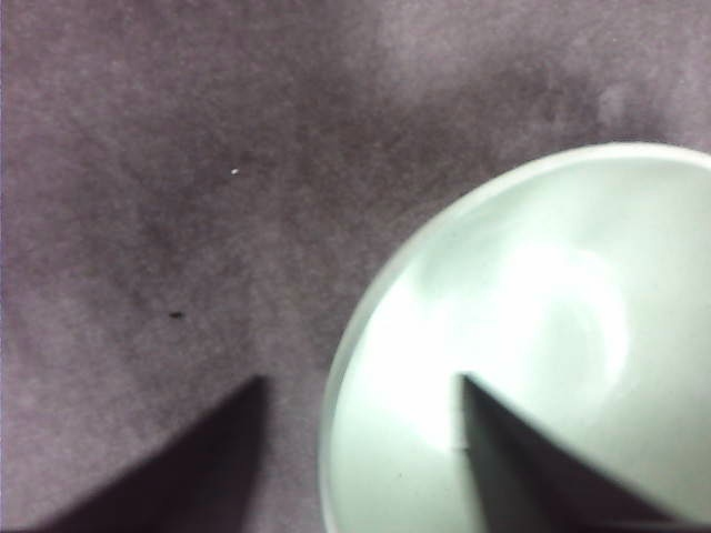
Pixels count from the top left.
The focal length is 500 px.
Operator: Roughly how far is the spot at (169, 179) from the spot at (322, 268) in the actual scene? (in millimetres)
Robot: 53 millimetres
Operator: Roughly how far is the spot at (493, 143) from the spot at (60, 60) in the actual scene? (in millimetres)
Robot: 129 millimetres
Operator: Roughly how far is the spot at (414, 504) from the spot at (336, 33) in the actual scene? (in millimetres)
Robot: 141 millimetres
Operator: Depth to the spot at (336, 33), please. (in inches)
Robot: 5.9 inches
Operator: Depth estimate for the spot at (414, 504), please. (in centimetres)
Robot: 14.9 centimetres
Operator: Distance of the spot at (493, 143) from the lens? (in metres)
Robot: 0.161 metres
